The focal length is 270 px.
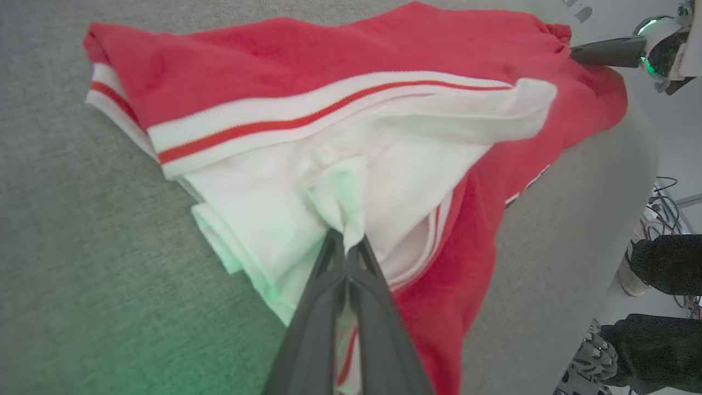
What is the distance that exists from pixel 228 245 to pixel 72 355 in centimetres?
4.7

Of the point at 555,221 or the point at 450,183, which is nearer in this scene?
the point at 450,183

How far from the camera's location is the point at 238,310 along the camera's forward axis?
3.35 inches

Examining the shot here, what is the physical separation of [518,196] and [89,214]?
19.7 centimetres

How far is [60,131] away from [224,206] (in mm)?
59

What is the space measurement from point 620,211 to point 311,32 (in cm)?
26.6

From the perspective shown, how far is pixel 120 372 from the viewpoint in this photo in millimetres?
70

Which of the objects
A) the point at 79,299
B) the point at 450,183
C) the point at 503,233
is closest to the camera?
the point at 79,299

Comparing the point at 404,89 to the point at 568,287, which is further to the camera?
the point at 568,287

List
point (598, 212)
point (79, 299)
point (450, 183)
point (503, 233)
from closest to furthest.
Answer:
point (79, 299) < point (450, 183) < point (503, 233) < point (598, 212)

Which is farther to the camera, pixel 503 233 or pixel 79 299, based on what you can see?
pixel 503 233

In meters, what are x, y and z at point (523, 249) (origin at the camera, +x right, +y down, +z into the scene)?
(0.095, 0.028, 0.148)

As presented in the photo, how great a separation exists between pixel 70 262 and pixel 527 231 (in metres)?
0.197

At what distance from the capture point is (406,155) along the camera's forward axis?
0.107 m

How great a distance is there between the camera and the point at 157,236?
8.3 centimetres

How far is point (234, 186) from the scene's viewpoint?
8.5 cm

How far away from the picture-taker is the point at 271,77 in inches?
3.89

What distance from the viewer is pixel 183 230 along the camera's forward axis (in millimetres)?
85

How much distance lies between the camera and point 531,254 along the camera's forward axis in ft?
0.489

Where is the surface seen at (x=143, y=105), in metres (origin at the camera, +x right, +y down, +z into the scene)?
(-0.062, -0.028, 0.078)

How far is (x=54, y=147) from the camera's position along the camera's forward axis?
7.9cm

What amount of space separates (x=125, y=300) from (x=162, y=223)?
2.3cm

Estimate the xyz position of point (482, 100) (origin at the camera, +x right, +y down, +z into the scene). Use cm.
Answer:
(5.7, -4.2, 11.5)
